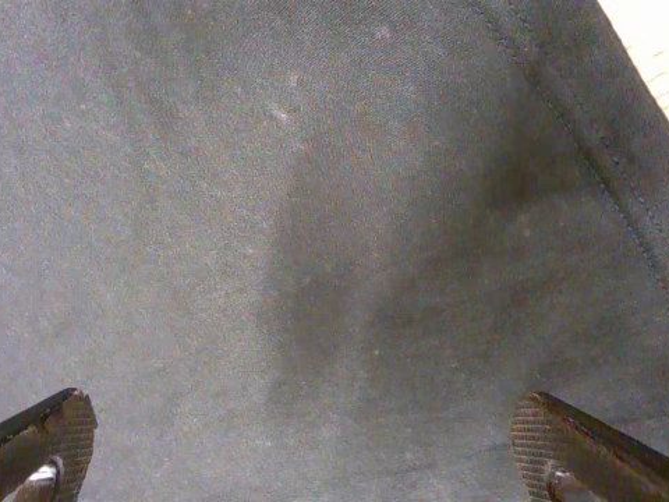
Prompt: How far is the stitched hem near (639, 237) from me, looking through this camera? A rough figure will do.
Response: It's roughly 135 mm from the lens.

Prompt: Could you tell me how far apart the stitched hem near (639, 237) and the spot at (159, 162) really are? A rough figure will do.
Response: About 162 mm, straight-line.

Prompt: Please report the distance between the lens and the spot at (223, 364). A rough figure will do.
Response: That's 190 mm.

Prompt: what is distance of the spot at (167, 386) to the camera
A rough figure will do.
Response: About 203 mm from the camera.

